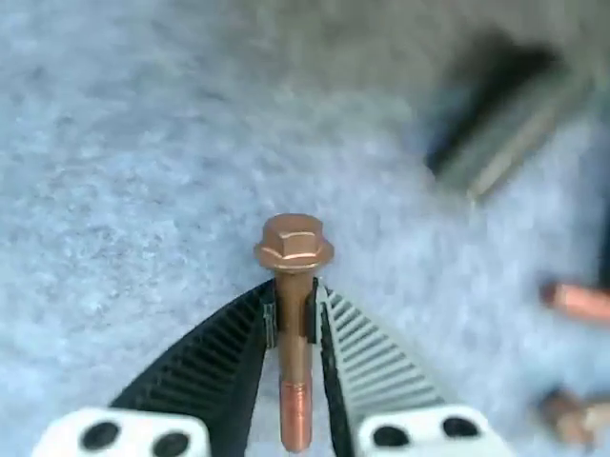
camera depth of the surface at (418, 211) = 4 inches
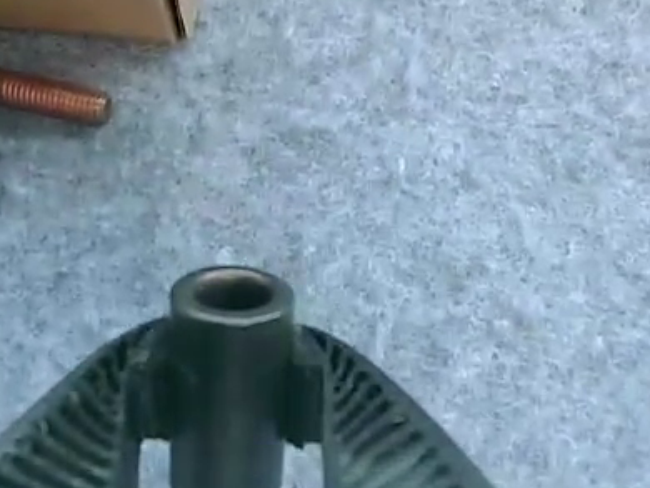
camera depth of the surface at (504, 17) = 8 inches
